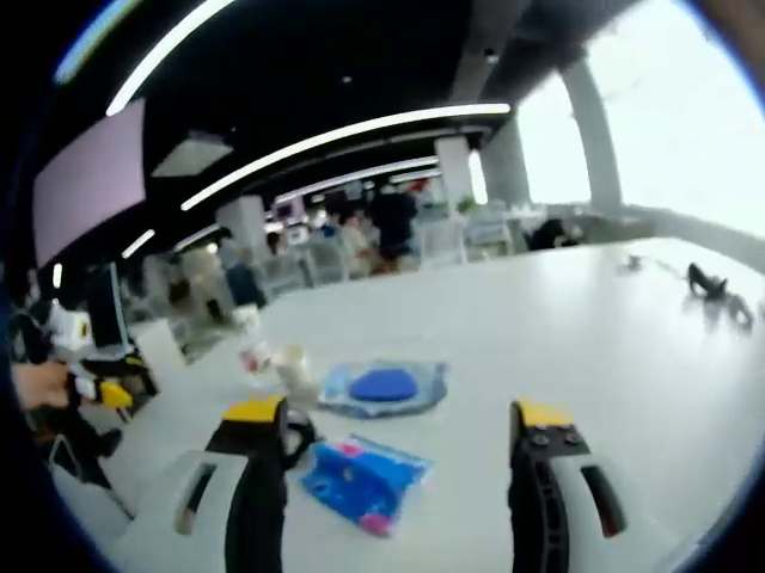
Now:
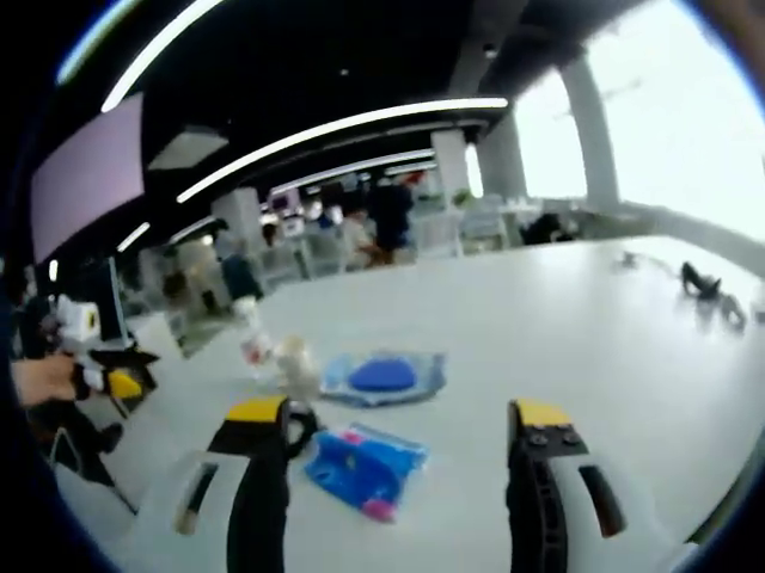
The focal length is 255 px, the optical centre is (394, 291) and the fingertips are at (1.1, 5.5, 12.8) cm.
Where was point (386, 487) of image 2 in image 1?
[383, 501]
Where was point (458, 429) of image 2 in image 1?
[459, 440]
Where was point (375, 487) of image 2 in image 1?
[372, 501]
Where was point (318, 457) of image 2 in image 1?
[315, 469]
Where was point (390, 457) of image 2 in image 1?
[388, 471]
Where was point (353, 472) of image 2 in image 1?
[350, 484]
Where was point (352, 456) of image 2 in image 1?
[349, 469]
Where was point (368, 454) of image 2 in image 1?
[366, 467]
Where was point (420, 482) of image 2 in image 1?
[419, 496]
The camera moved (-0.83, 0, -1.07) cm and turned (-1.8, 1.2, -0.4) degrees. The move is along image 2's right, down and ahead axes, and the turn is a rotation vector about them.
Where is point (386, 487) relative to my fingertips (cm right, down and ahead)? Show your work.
Match in image 1: (383, 501)
Lens distortion: too large to triangulate
Depth by eye ≈ 21.5 cm
Right of the camera ≈ -0.8 cm
Down from the camera ≈ 21.3 cm
From the fingertips = (right, down, depth) − fingertips = (-0.8, 21.3, 21.5) − (1.1, 5.5, 12.8) = (-1.9, 15.8, 8.7) cm
If I closed now, would that point be between the fingertips? no
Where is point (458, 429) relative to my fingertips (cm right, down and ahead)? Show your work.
Match in image 1: (459, 440)
Lens distortion: too large to triangulate
Depth by eye ≈ 29.2 cm
Right of the camera ≈ 8.4 cm
Down from the camera ≈ 18.2 cm
From the fingertips = (right, down, depth) − fingertips = (8.4, 18.2, 29.2) − (1.1, 5.5, 12.8) = (7.3, 12.7, 16.4) cm
If I closed now, would that point be between the fingertips? no
